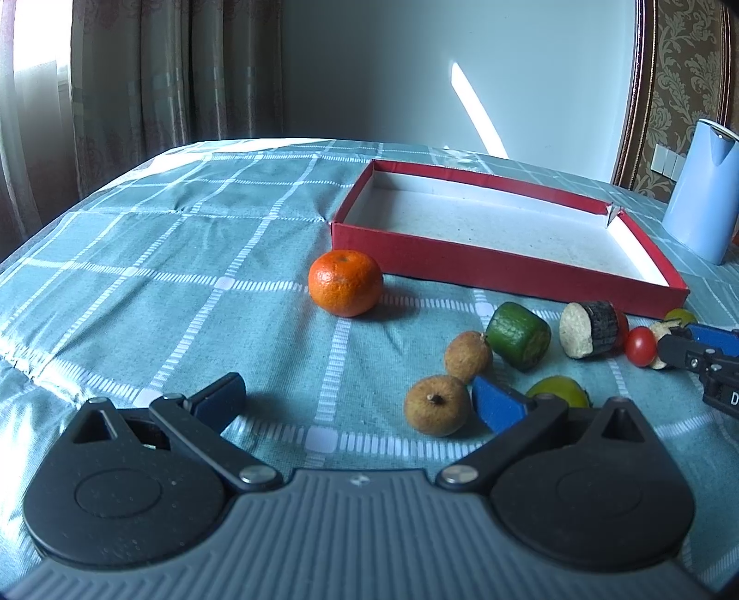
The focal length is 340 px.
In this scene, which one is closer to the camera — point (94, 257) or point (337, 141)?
point (94, 257)

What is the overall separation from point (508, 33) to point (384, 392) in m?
1.155

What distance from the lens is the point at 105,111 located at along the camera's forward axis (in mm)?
592

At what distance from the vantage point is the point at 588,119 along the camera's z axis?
0.819 meters

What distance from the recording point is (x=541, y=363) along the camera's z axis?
182 mm

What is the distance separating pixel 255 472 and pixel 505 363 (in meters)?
0.159

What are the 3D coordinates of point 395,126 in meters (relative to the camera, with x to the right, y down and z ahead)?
(0.125, -0.582, 1.103)

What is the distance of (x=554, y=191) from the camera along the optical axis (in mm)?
353

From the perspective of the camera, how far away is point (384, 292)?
0.231 m

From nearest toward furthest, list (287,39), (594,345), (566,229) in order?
(594,345) < (566,229) < (287,39)

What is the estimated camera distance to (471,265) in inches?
8.83

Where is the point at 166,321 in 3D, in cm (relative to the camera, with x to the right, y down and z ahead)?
(-12.2, 1.8, 19.2)

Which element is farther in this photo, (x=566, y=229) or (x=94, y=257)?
(x=566, y=229)

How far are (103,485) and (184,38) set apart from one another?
41.49 inches

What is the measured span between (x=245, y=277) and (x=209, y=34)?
93.1 centimetres

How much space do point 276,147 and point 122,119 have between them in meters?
0.497

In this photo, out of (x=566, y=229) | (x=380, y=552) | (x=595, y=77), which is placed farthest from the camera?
(x=595, y=77)

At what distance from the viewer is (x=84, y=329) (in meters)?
0.174

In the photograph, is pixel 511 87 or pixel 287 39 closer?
pixel 511 87

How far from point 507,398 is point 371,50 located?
1.222 metres

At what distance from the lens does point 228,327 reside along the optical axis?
0.194 meters

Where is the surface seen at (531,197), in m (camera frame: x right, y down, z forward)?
(0.203, -0.113, 0.360)

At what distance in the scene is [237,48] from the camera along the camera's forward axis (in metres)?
0.890
